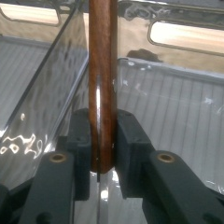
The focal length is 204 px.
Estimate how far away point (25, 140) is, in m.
0.16
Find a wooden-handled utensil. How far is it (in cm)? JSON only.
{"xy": [102, 70], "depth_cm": 8.7}
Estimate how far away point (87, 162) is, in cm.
7.6
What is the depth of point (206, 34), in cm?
18.7
